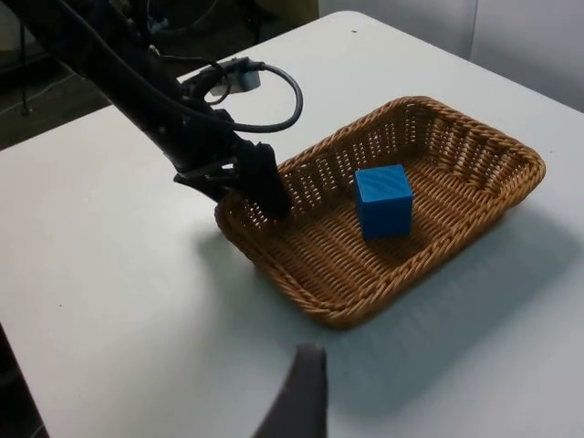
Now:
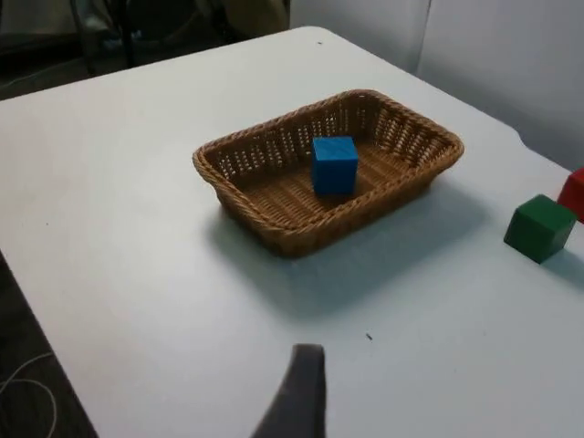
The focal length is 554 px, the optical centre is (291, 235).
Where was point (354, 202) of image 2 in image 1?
[414, 260]
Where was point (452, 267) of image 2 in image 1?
[544, 328]
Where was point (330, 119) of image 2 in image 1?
[374, 137]
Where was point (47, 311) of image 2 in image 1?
[60, 426]
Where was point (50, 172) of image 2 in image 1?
[61, 234]
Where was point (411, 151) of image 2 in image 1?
[477, 169]
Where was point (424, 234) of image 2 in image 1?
[504, 282]
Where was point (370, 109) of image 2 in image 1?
[422, 119]
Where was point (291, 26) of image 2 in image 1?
[321, 8]
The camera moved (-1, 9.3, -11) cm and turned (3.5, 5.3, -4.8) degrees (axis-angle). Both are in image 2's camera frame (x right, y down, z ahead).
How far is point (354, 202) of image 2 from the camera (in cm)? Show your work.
In image 1: (414, 260)
Lens distortion: small
Corrected for the turn = (414, 260) rotated by (-3.5, -5.3, 4.8) degrees = (358, 301)
Disparity in y = 301 − 202 = 99 px
Pixels from centre = 301 − 235 = 66 px
Depth = (focal length × move down − pixels from centre × move ahead) / disparity = (554 × 9.3 − 66 × (-11)) / 99 = (5152.2 − (-726)) / 99 = 5878.2 / 99 = 59.4 cm
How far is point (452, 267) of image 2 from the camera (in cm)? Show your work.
In image 1: (544, 328)
Lens distortion: small
Corrected for the turn = (544, 328) rotated by (-3.5, -5.3, 4.8) degrees = (478, 378)
Disparity in y = 378 − 267 = 111 px
Pixels from centre = 378 − 235 = 143 px
Depth = (focal length × move down − pixels from centre × move ahead) / disparity = (554 × 9.3 − 143 × (-11)) / 111 = (5152.2 − (-1573)) / 111 = 6725.2 / 111 = 60.6 cm
